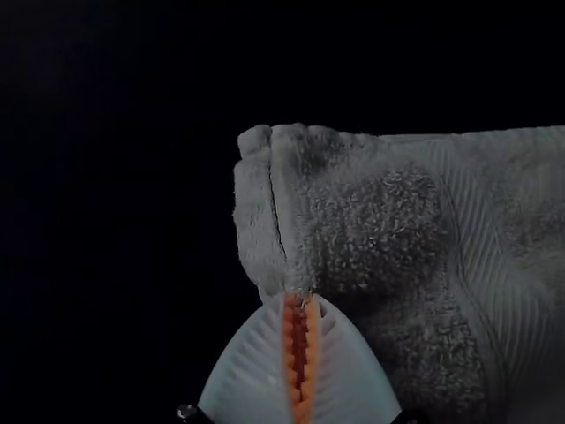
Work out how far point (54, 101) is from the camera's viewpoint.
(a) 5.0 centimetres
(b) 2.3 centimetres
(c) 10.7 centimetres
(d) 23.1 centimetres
d
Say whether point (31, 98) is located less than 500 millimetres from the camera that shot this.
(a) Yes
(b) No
a
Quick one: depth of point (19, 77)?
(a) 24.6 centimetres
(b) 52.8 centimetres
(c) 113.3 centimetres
a
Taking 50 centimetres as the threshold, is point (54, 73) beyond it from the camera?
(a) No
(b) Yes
a
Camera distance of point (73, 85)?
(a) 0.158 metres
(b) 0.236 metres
b
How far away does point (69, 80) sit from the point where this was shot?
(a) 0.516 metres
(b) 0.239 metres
b
